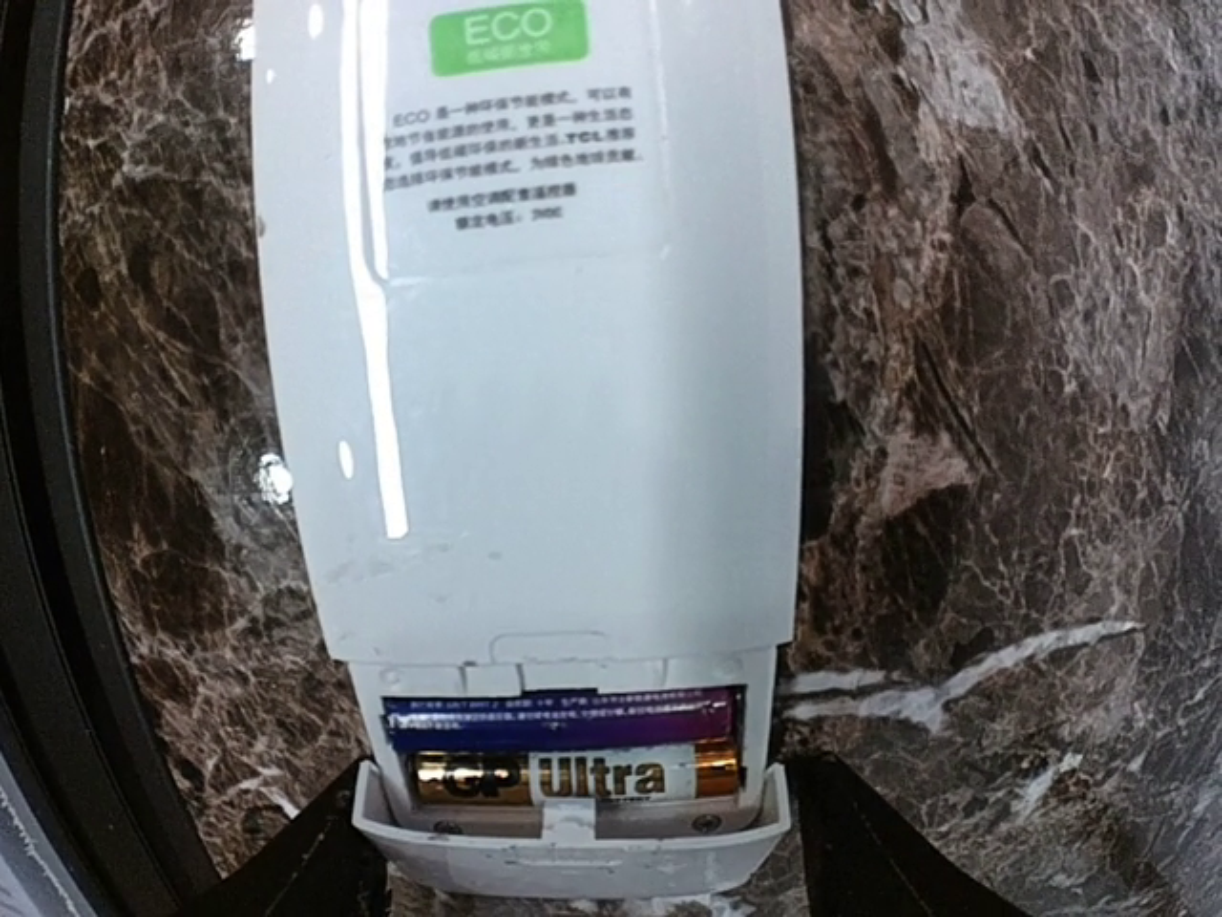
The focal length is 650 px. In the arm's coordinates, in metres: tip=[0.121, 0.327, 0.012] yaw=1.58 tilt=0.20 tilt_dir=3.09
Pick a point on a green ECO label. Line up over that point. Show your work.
Green ECO label: pixel (524, 33)
Going straight down, the gripper lands at: (595, 792)
Error right in the picture ≈ -0.005 m
Error up in the picture ≈ 0.099 m
Picture right, in the arm's axes = (cos(yaw), sin(yaw)) = (cos(1.58), sin(1.58)) = (-0.009, 1.000)
Picture up, in the arm's axes = (-sin(yaw), cos(yaw)) = (-1.000, -0.009)
Move = error right × picture right + error up × picture up = -0.005 × (-0.009, 1.000) + 0.099 × (-1.000, -0.009) = (-0.099, -0.006) m
New position = tip + move = (0.121, 0.327) + (-0.099, -0.006) = (0.022, 0.321) m
Length of the move = √((-0.099)² + (-0.006)²) = 0.099 m
Lined up before moving (within 0.02 m)? 0.099 ≥ 0.02, so no
